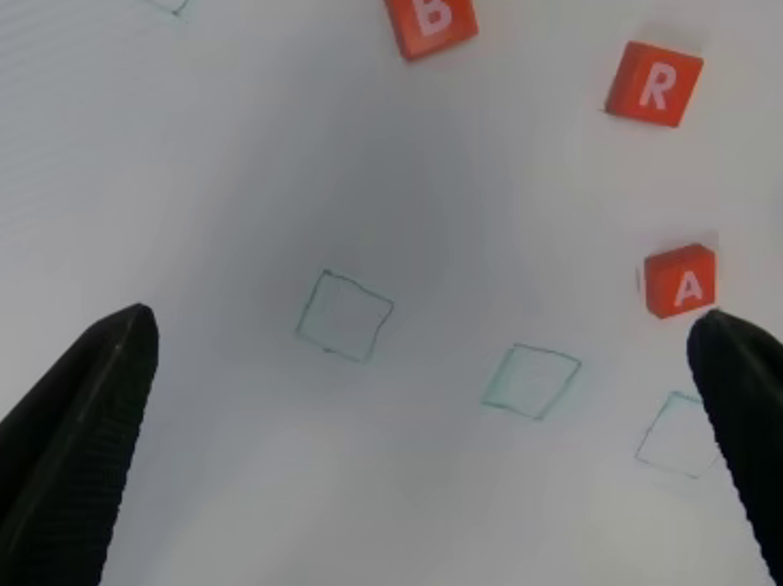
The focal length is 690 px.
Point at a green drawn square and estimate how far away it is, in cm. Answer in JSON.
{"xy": [535, 375], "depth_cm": 37.5}
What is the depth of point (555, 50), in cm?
29.4
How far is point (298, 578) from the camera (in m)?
0.420
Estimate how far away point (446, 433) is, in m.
0.384
